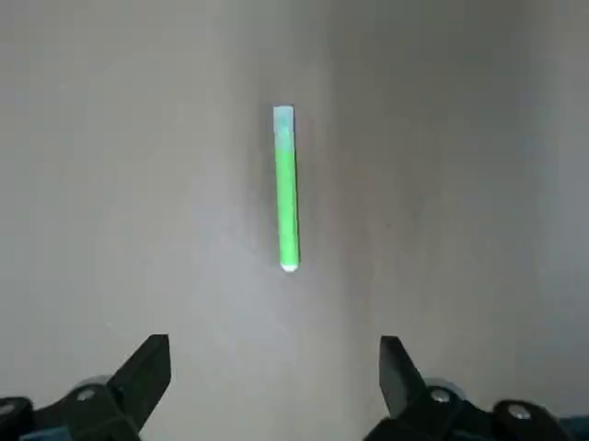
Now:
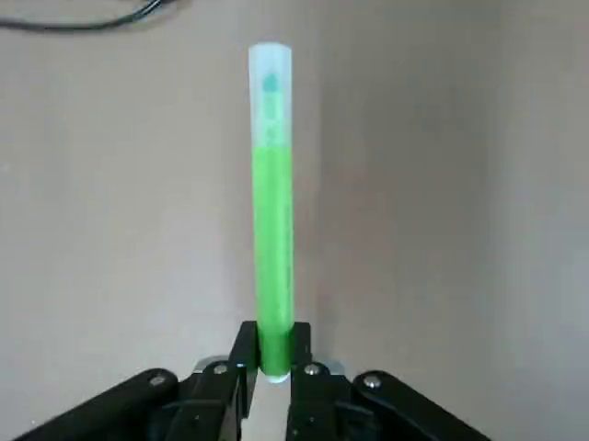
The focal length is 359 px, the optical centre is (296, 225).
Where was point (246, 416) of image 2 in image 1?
on the gripper
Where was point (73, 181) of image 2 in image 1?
[122, 98]
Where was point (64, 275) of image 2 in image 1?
[126, 200]
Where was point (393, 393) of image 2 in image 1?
on the gripper
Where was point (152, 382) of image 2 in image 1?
on the gripper
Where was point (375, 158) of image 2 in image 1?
[456, 44]
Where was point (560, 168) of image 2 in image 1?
out of view
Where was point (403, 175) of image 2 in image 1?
[489, 61]
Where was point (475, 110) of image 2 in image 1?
out of view
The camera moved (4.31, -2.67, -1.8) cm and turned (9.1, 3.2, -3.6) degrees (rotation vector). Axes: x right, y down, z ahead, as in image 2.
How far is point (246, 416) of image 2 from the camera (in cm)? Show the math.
Same point in image 1: it moves with the camera, so can't triangulate
Depth ~ 12.4 cm
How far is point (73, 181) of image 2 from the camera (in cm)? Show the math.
Same point in image 1: (122, 98)
Lens distortion: small
Without the rotation = (122, 98) rotated by (-9.1, -3.2, 3.6) degrees = (112, 146)
Disparity in x = 112 - 73 = 39 px
Pixels from centre = 112 - 296 = -184 px
Depth = (focal length * move right - pixels from centre * move ahead) / disparity = (359 * 4.31 - (-184) * (-1.8)) / 39 = (1547.29 - 331.2) / 39 = 1216.09 / 39 = 31.2 cm
